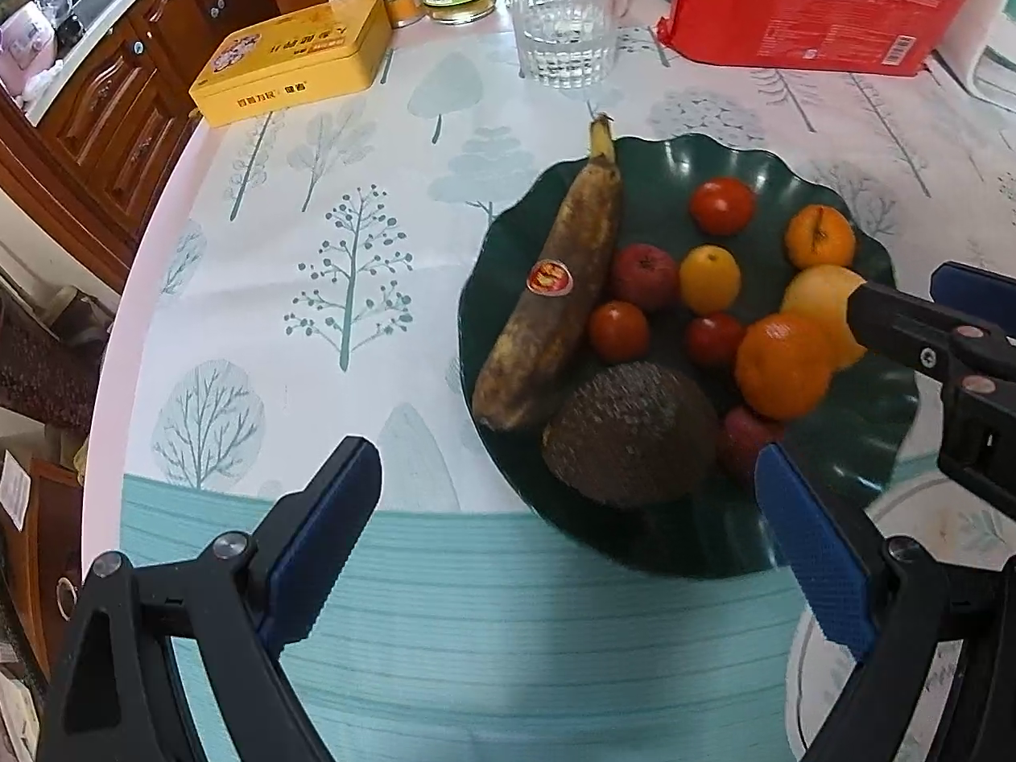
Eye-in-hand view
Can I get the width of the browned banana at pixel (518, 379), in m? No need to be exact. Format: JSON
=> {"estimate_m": 0.03}
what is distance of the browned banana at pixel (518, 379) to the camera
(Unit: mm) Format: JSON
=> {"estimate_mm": 198}
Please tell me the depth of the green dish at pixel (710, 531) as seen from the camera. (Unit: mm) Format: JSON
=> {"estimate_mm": 197}
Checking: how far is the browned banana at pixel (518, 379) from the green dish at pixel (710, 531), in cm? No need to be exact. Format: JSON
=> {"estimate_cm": 11}
